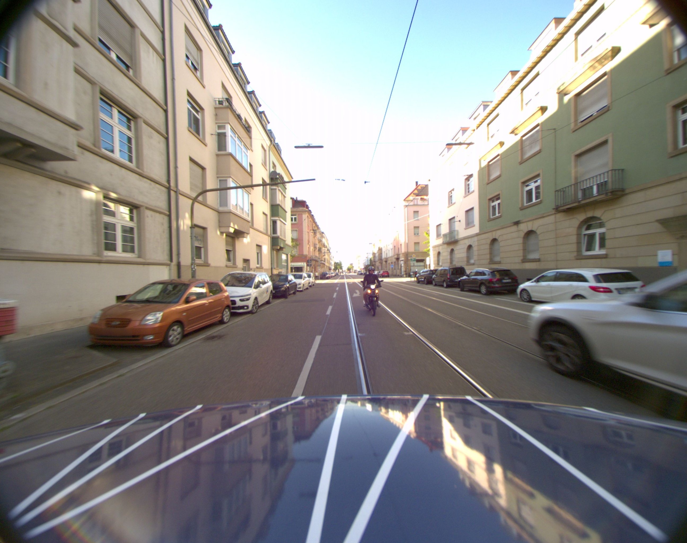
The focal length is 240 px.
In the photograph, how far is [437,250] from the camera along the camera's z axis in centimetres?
3249

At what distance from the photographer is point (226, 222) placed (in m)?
14.5

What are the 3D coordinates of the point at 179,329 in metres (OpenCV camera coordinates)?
(-3.90, 1.31, 5.69)

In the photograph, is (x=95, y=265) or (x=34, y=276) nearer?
(x=34, y=276)

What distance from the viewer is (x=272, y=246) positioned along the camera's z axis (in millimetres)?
24790

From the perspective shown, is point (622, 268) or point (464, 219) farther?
point (464, 219)

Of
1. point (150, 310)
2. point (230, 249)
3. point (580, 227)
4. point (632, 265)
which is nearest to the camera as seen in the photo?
point (150, 310)

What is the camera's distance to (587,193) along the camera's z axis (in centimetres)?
1349

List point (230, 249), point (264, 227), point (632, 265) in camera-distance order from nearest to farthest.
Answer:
point (632, 265) → point (230, 249) → point (264, 227)

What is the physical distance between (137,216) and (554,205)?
20.8m

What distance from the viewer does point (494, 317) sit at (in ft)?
28.3

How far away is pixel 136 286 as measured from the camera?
28.7ft

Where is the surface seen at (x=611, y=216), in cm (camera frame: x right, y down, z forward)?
(1234, -266, 1117)

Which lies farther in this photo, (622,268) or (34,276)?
(622,268)

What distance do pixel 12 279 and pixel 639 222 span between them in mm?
20527

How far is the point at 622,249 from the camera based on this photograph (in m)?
10.8

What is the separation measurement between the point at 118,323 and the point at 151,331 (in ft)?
2.09

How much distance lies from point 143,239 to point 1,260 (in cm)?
389

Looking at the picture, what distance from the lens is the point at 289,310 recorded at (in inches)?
443

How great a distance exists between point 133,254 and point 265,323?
550 centimetres

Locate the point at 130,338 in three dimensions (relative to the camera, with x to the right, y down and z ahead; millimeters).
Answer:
(-4313, 1287, 4863)

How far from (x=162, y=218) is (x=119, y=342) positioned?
7.11 m

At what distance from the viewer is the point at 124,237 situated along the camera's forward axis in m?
8.73
